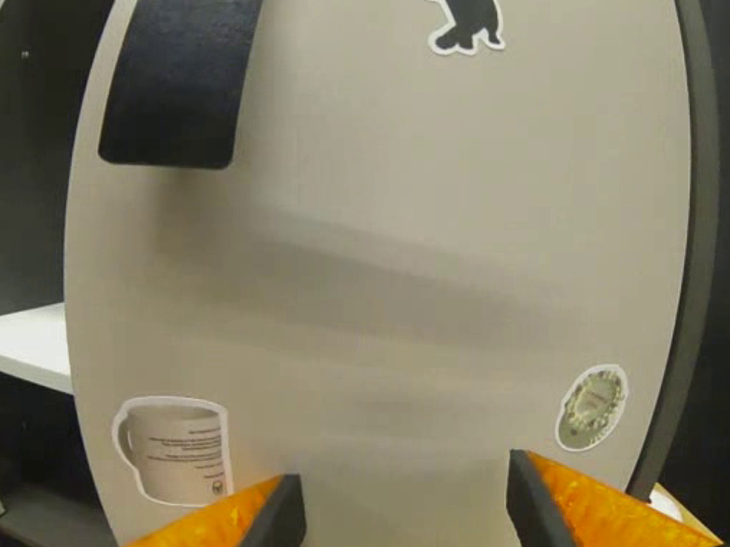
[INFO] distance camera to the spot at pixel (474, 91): 14.2cm
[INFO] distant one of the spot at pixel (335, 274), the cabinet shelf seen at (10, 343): the cabinet shelf seen at (10, 343)
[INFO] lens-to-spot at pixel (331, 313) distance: 14.2cm
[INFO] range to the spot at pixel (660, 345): 18.0cm
